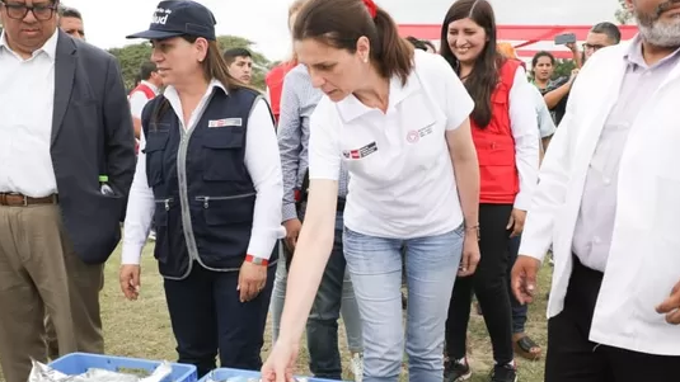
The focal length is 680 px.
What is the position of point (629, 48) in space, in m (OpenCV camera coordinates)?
(0.82, -0.40, 1.88)

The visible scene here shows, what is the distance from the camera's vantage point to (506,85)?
346 cm

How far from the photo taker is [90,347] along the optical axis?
10.5 ft

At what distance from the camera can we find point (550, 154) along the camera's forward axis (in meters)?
2.12

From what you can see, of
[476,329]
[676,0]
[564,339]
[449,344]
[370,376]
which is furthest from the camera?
[476,329]

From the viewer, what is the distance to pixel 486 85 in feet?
11.2

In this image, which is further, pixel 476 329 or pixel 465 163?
pixel 476 329

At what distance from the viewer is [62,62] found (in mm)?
2977

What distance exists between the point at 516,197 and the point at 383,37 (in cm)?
145

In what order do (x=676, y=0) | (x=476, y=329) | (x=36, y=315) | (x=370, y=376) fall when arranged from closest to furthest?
(x=676, y=0)
(x=370, y=376)
(x=36, y=315)
(x=476, y=329)

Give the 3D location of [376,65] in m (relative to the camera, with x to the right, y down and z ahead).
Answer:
(0.13, -0.41, 2.26)

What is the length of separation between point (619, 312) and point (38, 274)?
2411 millimetres

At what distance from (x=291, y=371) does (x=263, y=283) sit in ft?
2.40

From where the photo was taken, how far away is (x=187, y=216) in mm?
2638

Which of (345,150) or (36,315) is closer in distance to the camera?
(345,150)

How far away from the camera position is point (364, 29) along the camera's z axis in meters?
2.17

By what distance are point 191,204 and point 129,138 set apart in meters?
0.71

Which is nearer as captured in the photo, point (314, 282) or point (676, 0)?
point (676, 0)

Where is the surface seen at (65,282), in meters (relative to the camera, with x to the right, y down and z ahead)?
(-1.19, 0.40, 3.06)

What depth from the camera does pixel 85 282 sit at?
3140 mm

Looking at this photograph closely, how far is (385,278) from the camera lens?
2.41 metres

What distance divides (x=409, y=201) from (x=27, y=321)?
6.19 feet

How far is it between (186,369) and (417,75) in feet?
4.01
